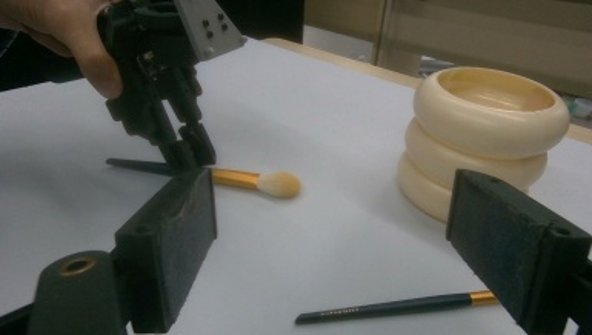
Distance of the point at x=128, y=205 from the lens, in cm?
27.3 centimetres.

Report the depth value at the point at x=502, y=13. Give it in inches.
52.7 inches.

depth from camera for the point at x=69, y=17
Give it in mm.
210 millimetres.

